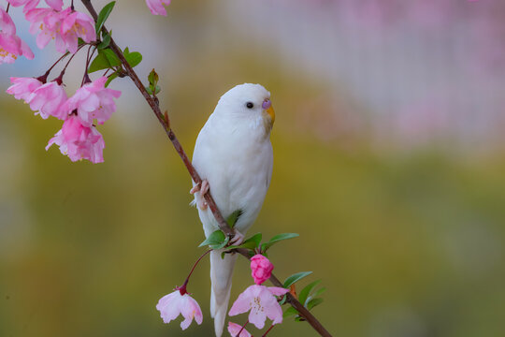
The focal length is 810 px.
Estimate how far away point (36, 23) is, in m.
0.470
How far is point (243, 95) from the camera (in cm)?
55.6
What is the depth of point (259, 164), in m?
0.583
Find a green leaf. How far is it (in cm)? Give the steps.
Location: (278, 240)
Edges: (261, 247), (298, 234)
Size in the image = sqrt((298 - 261)^2 + (247 - 234)^2) = 39 px
Actual size ≈ 2.4 cm
Distance = focal length * actual size / size in the image = 810 * 2.4 / 39 = 49.8 cm
